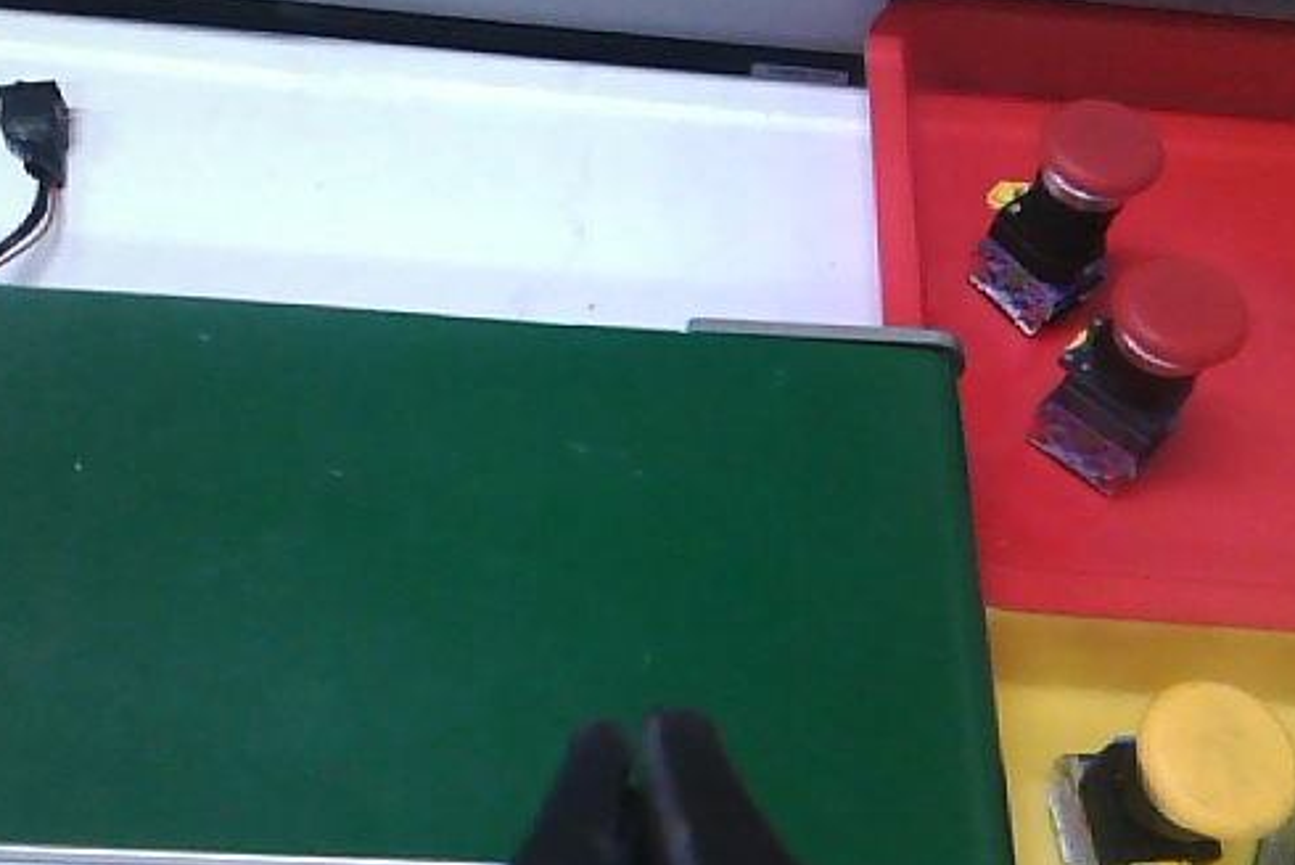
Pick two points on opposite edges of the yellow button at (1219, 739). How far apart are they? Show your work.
Physical size ≈ 3.6 cm
Edges: (1219, 683), (1219, 837)
Size in pixels = 837 - 683 = 154 px
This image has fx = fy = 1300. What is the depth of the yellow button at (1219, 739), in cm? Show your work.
Depth = focal length * physical size / size in pixels = 1300 * 3.6 / 154 = 30.4 cm
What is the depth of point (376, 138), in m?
0.48
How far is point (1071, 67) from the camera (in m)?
0.49
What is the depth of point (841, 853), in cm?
29.5
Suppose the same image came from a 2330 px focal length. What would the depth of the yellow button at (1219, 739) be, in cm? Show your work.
Depth = focal length * physical size / size in pixels = 2330 * 3.6 / 154 = 54.5 cm
